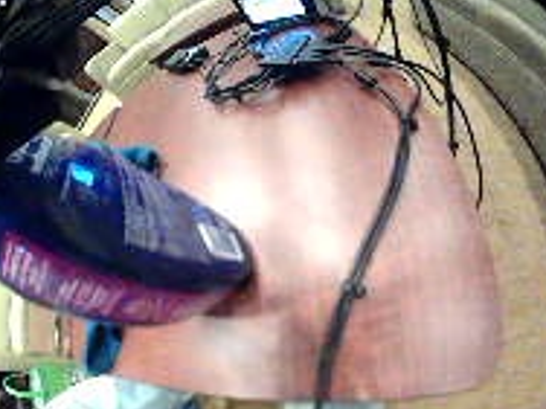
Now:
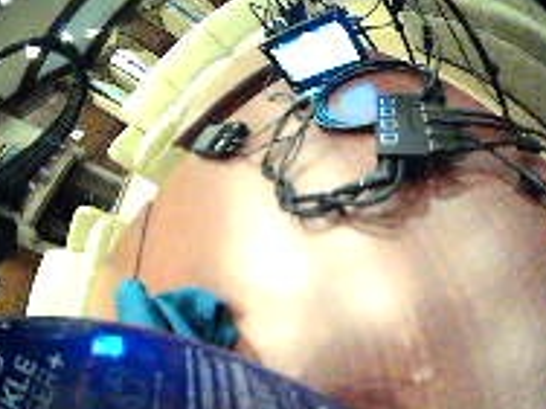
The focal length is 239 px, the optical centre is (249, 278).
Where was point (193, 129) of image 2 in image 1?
[170, 50]
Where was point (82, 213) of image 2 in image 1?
[55, 127]
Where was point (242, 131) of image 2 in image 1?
[203, 54]
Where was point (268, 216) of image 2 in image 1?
[199, 106]
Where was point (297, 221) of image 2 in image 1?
[214, 108]
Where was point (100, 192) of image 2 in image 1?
[69, 108]
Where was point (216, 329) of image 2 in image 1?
[148, 172]
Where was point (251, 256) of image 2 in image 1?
[182, 130]
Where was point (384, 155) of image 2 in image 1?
[266, 65]
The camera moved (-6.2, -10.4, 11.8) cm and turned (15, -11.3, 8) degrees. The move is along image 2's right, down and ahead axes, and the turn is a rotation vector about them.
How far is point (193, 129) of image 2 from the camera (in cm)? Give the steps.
Same point in image 1: (170, 50)
Lens distortion: too large to triangulate
Estimated depth ≈ 73.3 cm
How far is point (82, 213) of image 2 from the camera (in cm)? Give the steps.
Same point in image 1: (55, 127)
Lens distortion: too large to triangulate
Estimated depth ≈ 151.4 cm
